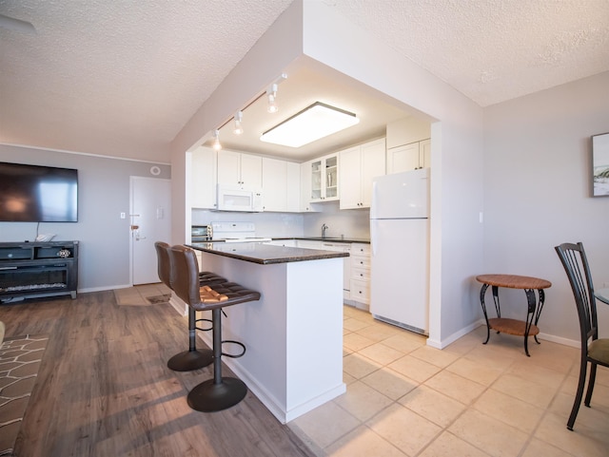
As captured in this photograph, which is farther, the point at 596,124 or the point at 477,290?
the point at 477,290

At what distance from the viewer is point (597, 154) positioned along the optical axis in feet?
7.70

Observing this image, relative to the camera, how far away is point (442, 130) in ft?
8.09

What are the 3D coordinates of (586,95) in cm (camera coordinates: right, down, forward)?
(245, -116, 242)

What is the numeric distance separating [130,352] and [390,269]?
102 inches

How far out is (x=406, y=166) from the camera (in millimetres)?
3189

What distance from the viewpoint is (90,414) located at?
163cm

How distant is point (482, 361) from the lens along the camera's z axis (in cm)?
225

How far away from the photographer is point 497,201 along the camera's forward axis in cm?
295

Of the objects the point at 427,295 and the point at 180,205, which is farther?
the point at 180,205

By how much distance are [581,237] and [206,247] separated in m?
3.28

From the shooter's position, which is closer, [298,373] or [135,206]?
[298,373]

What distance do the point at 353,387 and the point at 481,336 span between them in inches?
64.8

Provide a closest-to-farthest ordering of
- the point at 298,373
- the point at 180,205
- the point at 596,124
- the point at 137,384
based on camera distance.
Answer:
the point at 298,373
the point at 137,384
the point at 596,124
the point at 180,205

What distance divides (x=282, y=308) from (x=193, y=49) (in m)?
1.91

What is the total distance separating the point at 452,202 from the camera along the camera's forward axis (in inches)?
102

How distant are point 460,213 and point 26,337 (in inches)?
173

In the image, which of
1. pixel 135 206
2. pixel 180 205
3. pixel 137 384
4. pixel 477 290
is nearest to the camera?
pixel 137 384

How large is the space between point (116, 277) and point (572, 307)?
6178 mm

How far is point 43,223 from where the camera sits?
14.0 feet

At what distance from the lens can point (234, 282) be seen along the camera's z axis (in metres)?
2.12

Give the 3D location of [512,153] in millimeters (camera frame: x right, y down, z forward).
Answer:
(2123, -768, 2844)

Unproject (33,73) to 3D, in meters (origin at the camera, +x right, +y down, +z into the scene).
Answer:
(-2.19, -1.25, 2.25)
